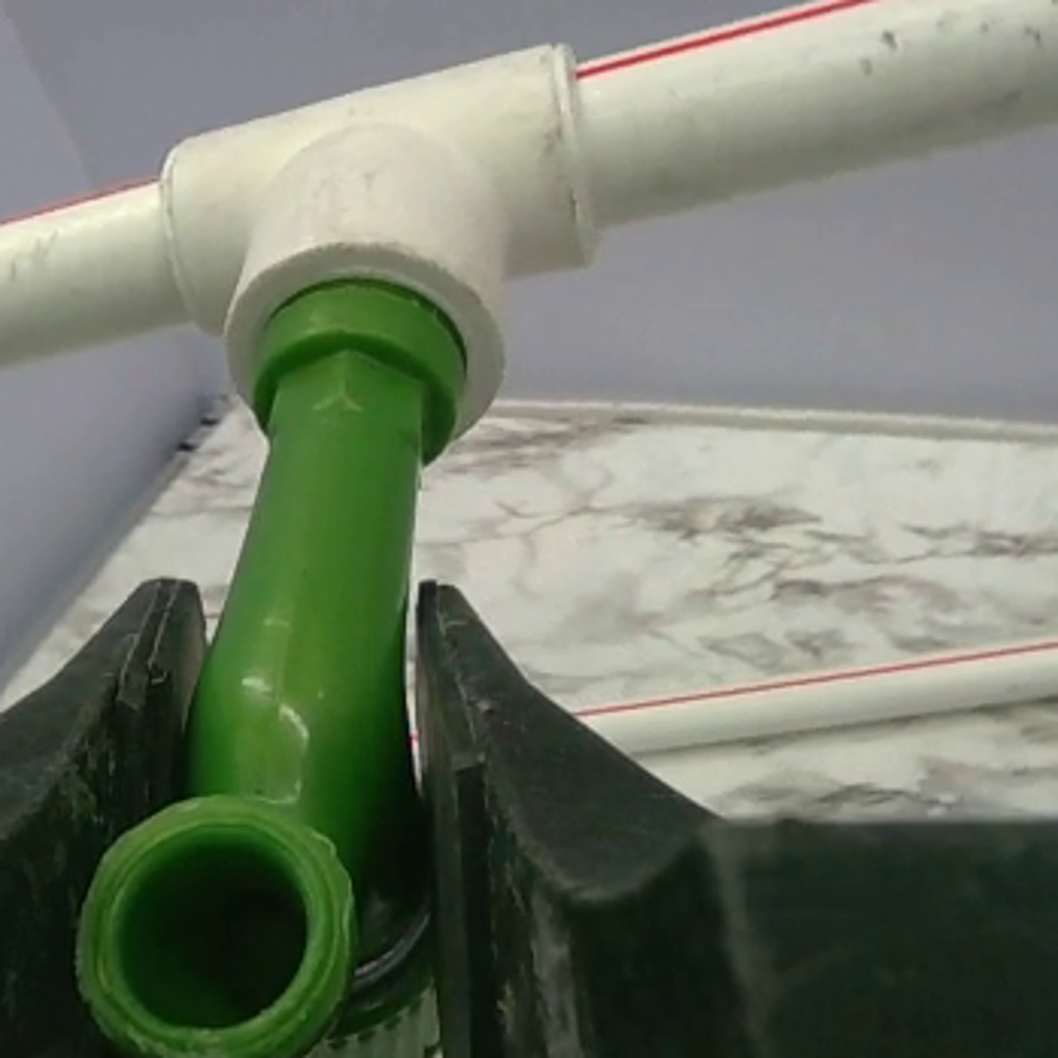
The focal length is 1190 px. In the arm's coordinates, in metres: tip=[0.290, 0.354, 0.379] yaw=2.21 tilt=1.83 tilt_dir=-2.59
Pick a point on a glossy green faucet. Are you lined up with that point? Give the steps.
Glossy green faucet: pixel (256, 947)
Going straight down, the gripper lands at: (308, 618)
Gap right in the image ≈ 0.003 m
Gap up in the image ≈ -0.057 m
Image right, in the arm's axes = (cos(yaw), sin(yaw)) = (cos(2.21), sin(2.21)) = (-0.597, 0.803)
Image up, in the arm's axes = (-sin(yaw), cos(yaw)) = (-0.803, -0.597)
Move = gap right × image right + gap up × image up = 0.003 × (-0.597, 0.803) + (-0.057) × (-0.803, -0.597) = (0.044, 0.036) m
Target = tip + move = (0.290, 0.354) + (0.044, 0.036) = (0.334, 0.390) m
Length of the move = √(0.044² + 0.036²) = 0.057 m
Lined up (within 0.02 m)? 0.057 ≥ 0.02, so no
